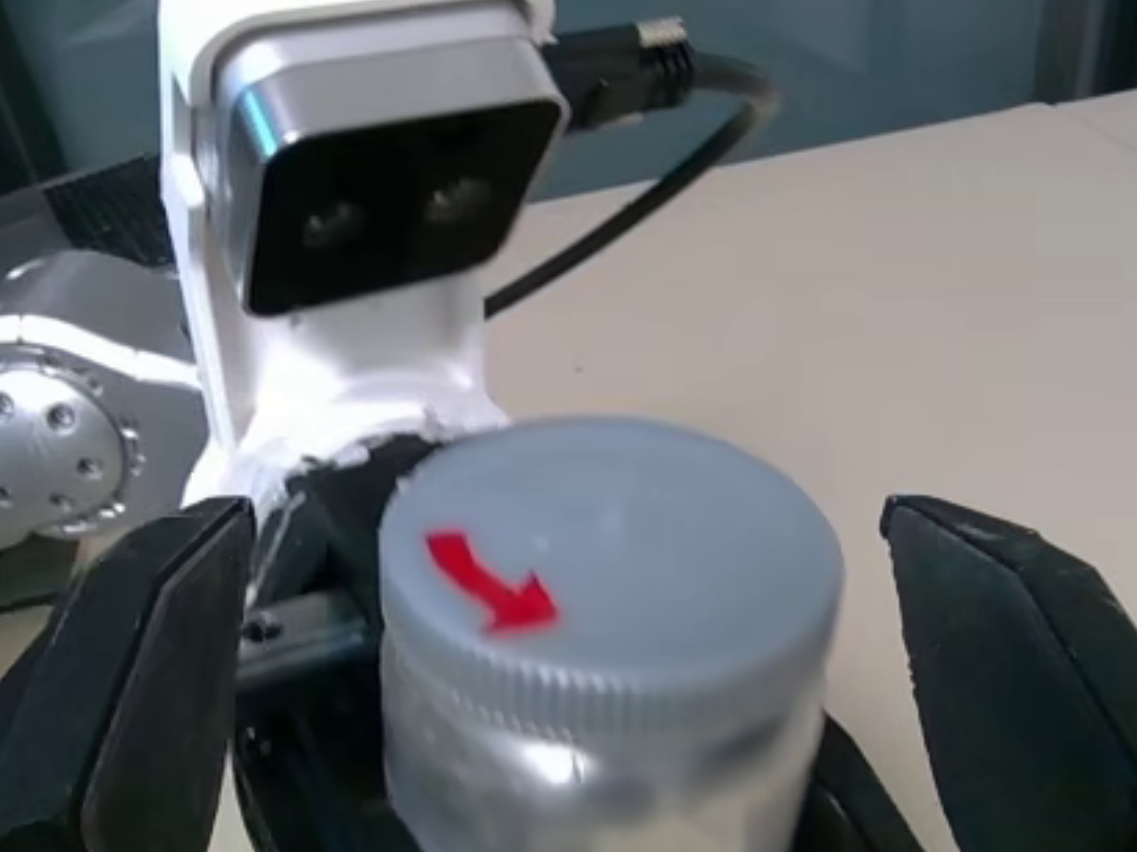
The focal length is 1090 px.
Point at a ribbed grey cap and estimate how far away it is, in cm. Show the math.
Pixel: (673, 612)
Edge pixels: (383, 583), (843, 573)
Size in pixels = sqrt((843 - 383)**2 + (583 - 573)**2) = 460 px
True size ~ 4.7 cm
Distance = focal length * true size / size in pixels = 1090 * 4.7 / 460 = 11.1 cm
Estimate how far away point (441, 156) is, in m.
0.146
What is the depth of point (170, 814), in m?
0.093
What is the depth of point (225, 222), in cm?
15.6
